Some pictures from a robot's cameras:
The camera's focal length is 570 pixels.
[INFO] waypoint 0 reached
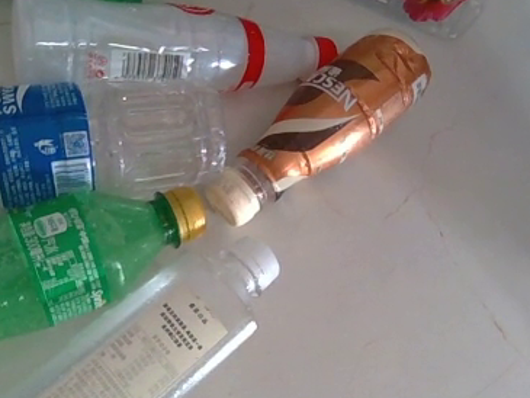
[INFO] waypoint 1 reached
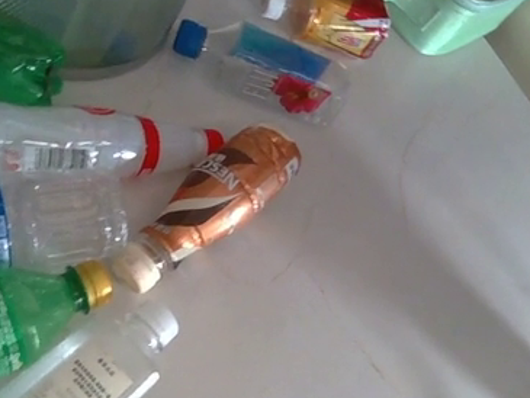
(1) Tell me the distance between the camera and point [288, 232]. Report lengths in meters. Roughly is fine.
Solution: From the lens, point [288, 232] is about 0.48m away.
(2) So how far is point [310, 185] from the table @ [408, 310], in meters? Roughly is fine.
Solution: Taking depth into account, point [310, 185] and the table @ [408, 310] are 0.14m apart.
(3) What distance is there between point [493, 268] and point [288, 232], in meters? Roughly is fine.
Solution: The segment joining point [493, 268] and point [288, 232] has a length of 0.23m.
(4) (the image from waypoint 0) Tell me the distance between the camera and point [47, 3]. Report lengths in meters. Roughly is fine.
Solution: Point [47, 3] has a depth from the camera of 0.30m.
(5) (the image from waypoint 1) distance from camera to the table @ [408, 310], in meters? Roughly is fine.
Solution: Along the camera's viewing axis, the table @ [408, 310] is 0.49m out.
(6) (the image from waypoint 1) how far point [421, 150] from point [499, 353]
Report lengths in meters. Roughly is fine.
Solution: The direct distance between point [421, 150] and point [499, 353] works out to 0.22m.
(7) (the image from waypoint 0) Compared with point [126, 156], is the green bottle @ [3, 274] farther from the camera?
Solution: No.
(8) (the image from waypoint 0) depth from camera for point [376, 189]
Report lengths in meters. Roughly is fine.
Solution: The image puts point [376, 189] at a depth of 0.40m.
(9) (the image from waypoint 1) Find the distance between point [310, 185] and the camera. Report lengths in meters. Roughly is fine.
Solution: Along the camera's viewing axis, point [310, 185] is 0.52m out.
